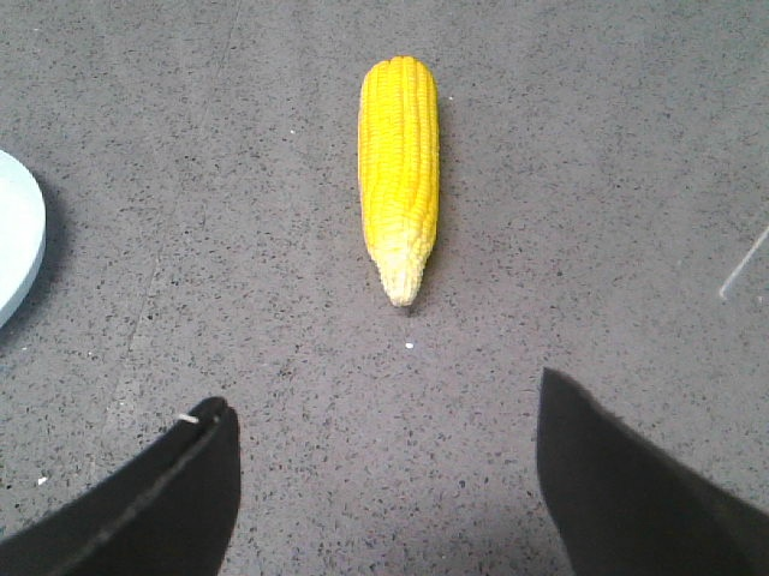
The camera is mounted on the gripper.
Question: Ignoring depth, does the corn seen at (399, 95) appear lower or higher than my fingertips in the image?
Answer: Higher.

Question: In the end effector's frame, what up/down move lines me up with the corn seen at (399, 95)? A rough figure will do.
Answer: Up by 0.05 meters.

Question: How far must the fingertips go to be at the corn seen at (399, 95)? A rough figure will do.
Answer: Roughly 0.29 meters.

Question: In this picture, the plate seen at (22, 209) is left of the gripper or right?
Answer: Left.

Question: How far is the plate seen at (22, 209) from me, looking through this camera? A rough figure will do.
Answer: Roughly 0.36 meters.

